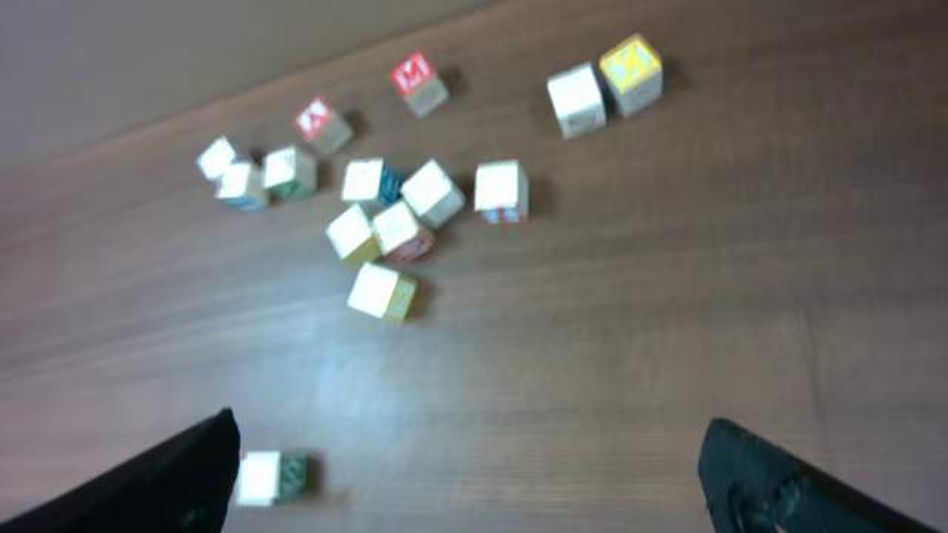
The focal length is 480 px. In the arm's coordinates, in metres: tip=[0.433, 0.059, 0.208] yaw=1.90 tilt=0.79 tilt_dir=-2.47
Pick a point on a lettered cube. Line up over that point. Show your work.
Lettered cube: pixel (630, 64)
Going straight down, the gripper lands at: (582, 424)
Offset right in the image: about 0.048 m
Offset up in the image: about 0.224 m
Image right, in the arm's axes = (cos(yaw), sin(yaw)) = (cos(1.90), sin(1.90)) = (-0.323, 0.946)
Image up, in the arm's axes = (-sin(yaw), cos(yaw)) = (-0.946, -0.323)
Move = offset right * image right + offset up * image up = 0.048 * (-0.323, 0.946) + 0.224 * (-0.946, -0.323) = (-0.227, -0.027) m
Target = tip + move = (0.433, 0.059) + (-0.227, -0.027) = (0.206, 0.032) m
Distance to move = sqrt((-0.227)^2 + (-0.027)^2) = 0.229 m
Lined up to begin with (within 0.02 m)? 0.229 >= 0.02, so no
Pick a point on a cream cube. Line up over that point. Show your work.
Cream cube: pixel (433, 194)
Going straight down, the gripper lands at: (582, 424)
Offset right in the image: about -0.091 m
Offset up in the image: about 0.152 m
Image right, in the arm's axes = (cos(yaw), sin(yaw)) = (cos(1.90), sin(1.90)) = (-0.323, 0.946)
Image up, in the arm's axes = (-sin(yaw), cos(yaw)) = (-0.946, -0.323)
Move = offset right * image right + offset up * image up = -0.091 * (-0.323, 0.946) + 0.152 * (-0.946, -0.323) = (-0.114, -0.135) m
Target = tip + move = (0.433, 0.059) + (-0.114, -0.135) = (0.319, -0.076) m
Distance to move = sqrt((-0.114)^2 + (-0.135)^2) = 0.177 m
Lined up to begin with (within 0.02 m)? 0.177 >= 0.02, so no
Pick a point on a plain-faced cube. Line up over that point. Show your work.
Plain-faced cube: pixel (571, 86)
Going straight down, the gripper lands at: (582, 424)
Offset right in the image: about 0.009 m (as if seen from straight overhead; perspective puts the point's pixel left of the landing spot)
Offset up in the image: about 0.216 m
Image right, in the arm's axes = (cos(yaw), sin(yaw)) = (cos(1.90), sin(1.90)) = (-0.323, 0.946)
Image up, in the arm's axes = (-sin(yaw), cos(yaw)) = (-0.946, -0.323)
Move = offset right * image right + offset up * image up = 0.009 * (-0.323, 0.946) + 0.216 * (-0.946, -0.323) = (-0.207, -0.061) m
Target = tip + move = (0.433, 0.059) + (-0.207, -0.061) = (0.226, -0.002) m
Distance to move = sqrt((-0.207)^2 + (-0.061)^2) = 0.216 m
Lined up to begin with (within 0.02 m)? 0.216 >= 0.02, so no
